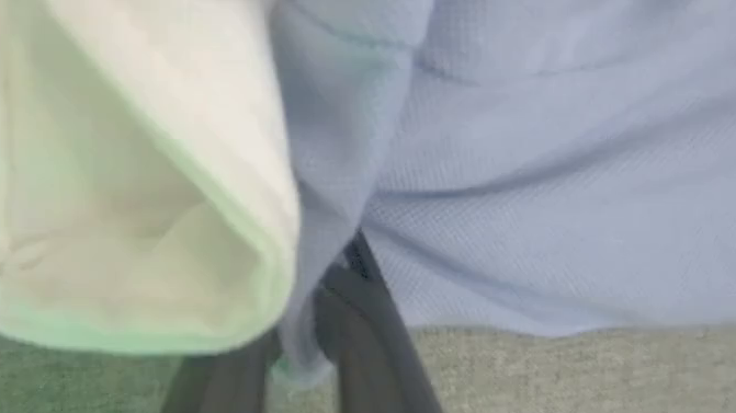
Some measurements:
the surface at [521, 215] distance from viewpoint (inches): 4
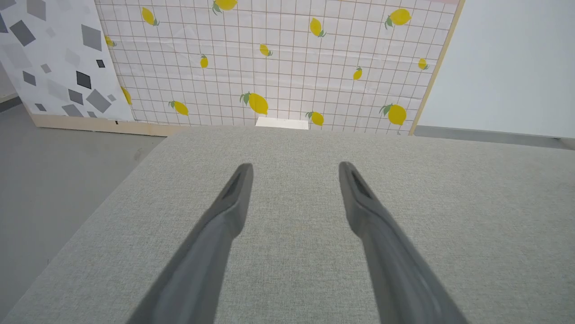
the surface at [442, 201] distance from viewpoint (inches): 10
